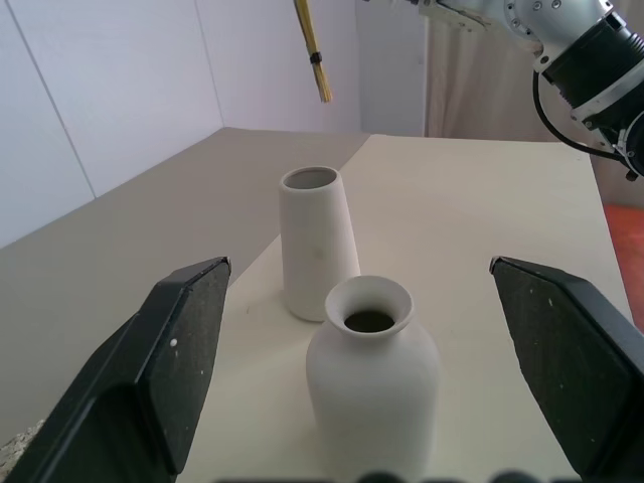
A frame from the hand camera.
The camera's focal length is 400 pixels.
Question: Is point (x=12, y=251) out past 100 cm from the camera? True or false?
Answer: false

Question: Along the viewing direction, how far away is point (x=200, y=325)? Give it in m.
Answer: 0.080 m

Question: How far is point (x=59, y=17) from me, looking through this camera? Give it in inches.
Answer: 23.6 in

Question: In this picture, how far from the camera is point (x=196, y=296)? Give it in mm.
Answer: 78 mm

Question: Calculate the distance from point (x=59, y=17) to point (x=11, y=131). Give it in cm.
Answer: 19.5 cm

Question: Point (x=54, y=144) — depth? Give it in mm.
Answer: 615 mm

